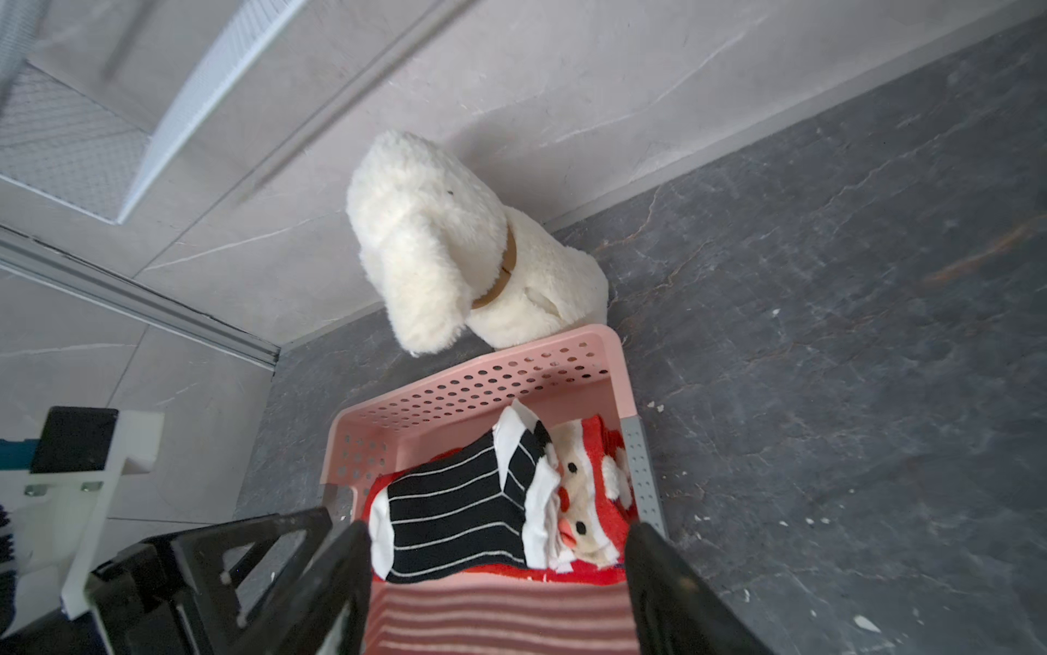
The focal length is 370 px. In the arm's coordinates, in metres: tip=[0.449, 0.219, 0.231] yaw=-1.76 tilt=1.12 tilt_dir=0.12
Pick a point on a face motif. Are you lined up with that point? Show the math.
Face motif: pixel (589, 499)
Spot straight below the gripper: (671, 564)
Gap right in the image ≈ -0.030 m
Gap up in the image ≈ 0.031 m
Image right, in the arm's axes = (cos(yaw), sin(yaw)) = (cos(-1.76), sin(-1.76)) = (-0.188, -0.982)
Image up, in the arm's axes = (-sin(yaw), cos(yaw)) = (0.982, -0.188)
Move = gap right · image right + gap up · image up = -0.030 · (-0.188, -0.982) + 0.031 · (0.982, -0.188) = (0.036, 0.024) m
Target = tip + move = (0.449, 0.219) + (0.036, 0.024) = (0.485, 0.243) m
Distance to move = √(0.036² + 0.024²) = 0.043 m
Lined up (within 0.02 m)? 0.043 ≥ 0.02, so no
